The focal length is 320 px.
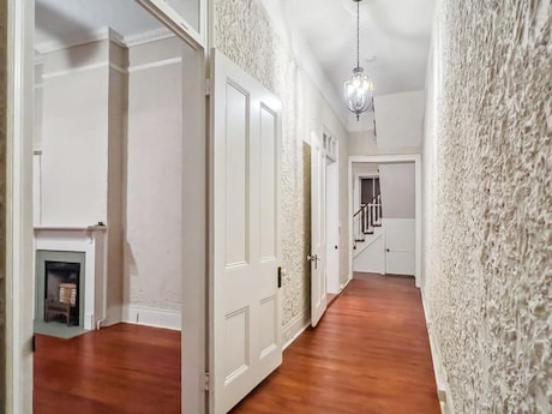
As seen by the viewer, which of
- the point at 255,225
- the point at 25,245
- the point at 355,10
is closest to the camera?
the point at 25,245

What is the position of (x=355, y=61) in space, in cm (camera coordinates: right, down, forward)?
(103, -186, 401)

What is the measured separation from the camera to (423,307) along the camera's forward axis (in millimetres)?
4400

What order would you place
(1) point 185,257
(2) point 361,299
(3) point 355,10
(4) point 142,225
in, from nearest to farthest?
(1) point 185,257 < (3) point 355,10 < (4) point 142,225 < (2) point 361,299

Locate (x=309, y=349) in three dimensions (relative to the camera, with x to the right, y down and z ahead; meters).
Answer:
(0.31, 1.31, 3.03)

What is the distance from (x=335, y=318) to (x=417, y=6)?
3426 mm

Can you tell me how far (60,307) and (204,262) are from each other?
2.87 m

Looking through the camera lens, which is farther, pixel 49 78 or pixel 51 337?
pixel 49 78

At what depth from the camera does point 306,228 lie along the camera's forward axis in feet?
11.7

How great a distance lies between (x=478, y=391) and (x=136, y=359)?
8.92ft

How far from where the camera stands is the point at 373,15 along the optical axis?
3.00 m

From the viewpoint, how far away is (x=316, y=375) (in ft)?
8.35

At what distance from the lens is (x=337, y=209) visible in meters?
4.94

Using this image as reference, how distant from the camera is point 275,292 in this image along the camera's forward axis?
101 inches

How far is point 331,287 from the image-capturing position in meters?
5.07

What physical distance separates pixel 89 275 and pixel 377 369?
313cm

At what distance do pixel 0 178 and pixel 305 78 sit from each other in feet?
10.5

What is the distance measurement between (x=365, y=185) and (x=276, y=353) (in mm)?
8170

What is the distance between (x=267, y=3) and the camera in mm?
2586

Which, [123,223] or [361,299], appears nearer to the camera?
[123,223]

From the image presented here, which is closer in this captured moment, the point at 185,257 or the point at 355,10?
the point at 185,257

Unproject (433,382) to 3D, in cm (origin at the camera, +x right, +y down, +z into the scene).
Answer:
(117, 129, 239)

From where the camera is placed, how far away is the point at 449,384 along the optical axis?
1.75 meters
